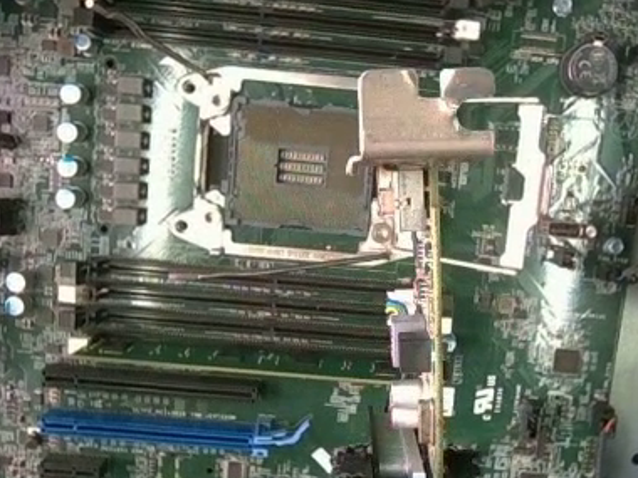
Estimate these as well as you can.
[INFO] viewer distance to point <536, 297> (centimetres): 27.7
[INFO] point <190, 413> depth value (centimetres): 28.6
[INFO] depth of point <294, 312> (centimetres): 27.7
[INFO] depth of point <554, 151> (centimetres): 27.0
[INFO] viewer distance to point <136, 27> (centimetres): 27.0
[INFO] camera-to-point <14, 168> distance (centimetres): 28.1
